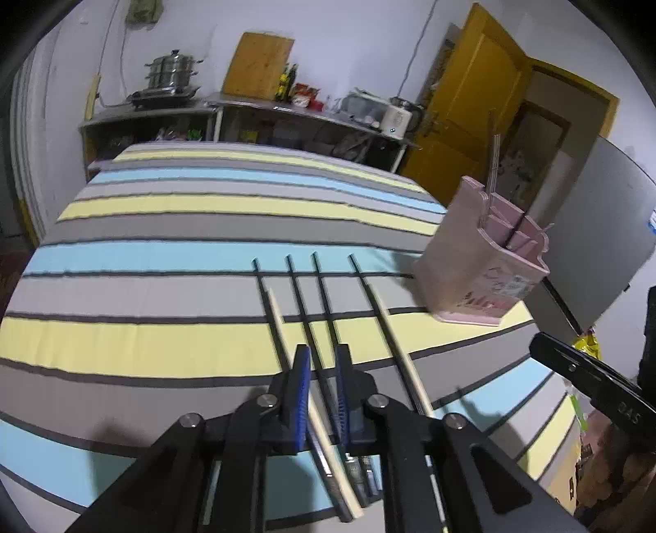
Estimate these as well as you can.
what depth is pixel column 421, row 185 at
About 1.584 m
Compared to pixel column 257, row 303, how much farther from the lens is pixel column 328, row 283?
About 0.043 m
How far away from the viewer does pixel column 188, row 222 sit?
About 0.257 m
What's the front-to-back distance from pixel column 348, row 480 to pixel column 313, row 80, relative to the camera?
About 1.045 m
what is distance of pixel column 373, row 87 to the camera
About 1.281 m
